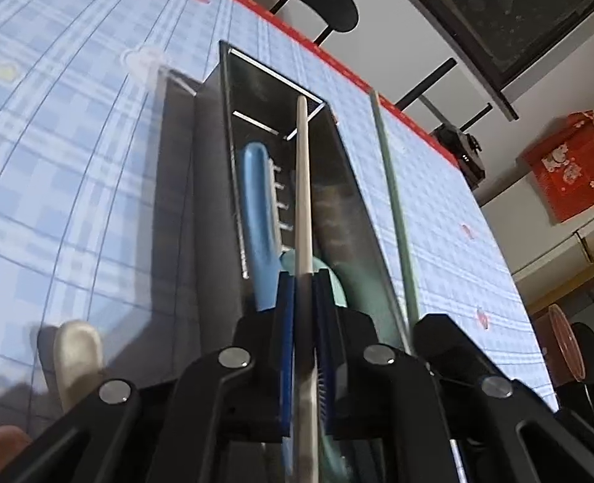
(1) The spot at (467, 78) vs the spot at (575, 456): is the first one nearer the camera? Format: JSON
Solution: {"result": false}
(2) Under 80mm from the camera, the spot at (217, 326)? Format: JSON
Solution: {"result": false}
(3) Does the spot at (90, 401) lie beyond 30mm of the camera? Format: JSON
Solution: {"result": true}
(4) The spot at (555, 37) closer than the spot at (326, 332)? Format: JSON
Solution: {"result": false}
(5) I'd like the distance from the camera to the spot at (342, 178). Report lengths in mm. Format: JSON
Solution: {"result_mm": 230}
